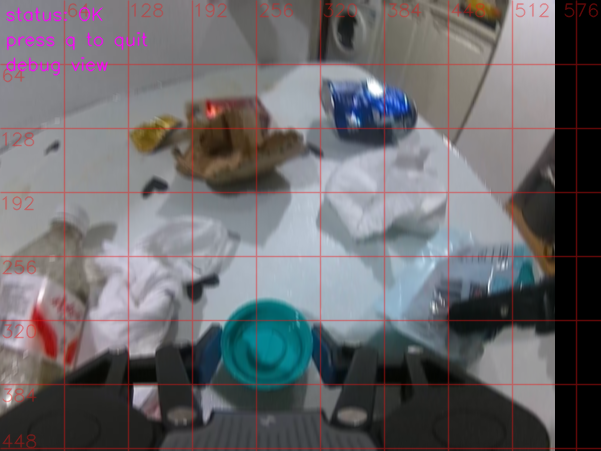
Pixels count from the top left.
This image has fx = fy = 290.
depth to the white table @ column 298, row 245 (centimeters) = 22
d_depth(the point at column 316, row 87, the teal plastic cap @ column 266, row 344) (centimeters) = 26
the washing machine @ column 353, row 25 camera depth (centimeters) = 173
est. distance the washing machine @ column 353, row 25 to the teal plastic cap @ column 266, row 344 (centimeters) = 232
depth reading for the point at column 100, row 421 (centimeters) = 4
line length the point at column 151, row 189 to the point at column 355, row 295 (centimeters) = 20
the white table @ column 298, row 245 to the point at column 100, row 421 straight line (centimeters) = 19
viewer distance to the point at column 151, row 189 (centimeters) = 25
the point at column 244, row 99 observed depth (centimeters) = 31
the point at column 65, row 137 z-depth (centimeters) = 32
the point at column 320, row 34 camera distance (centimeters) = 229
